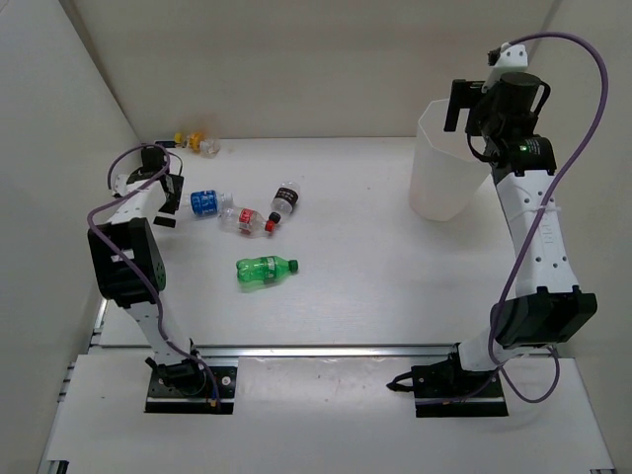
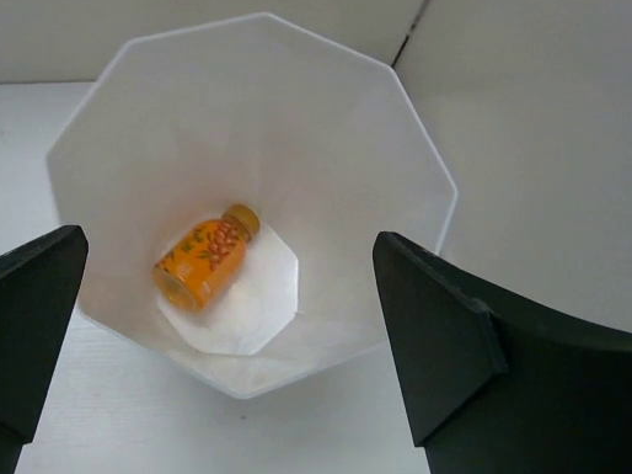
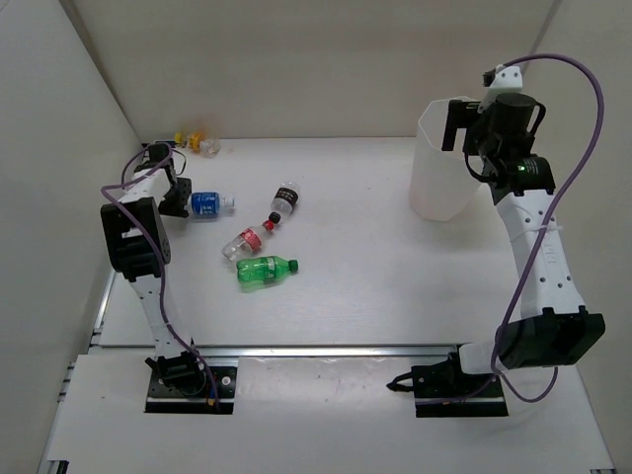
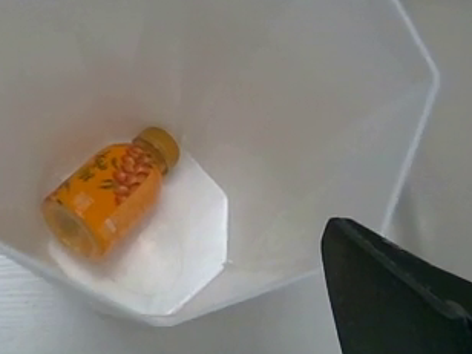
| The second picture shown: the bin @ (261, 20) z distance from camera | 304 millimetres. |
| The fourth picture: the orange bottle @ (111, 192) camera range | 437 millimetres. |
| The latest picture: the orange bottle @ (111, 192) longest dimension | 124 millimetres. |
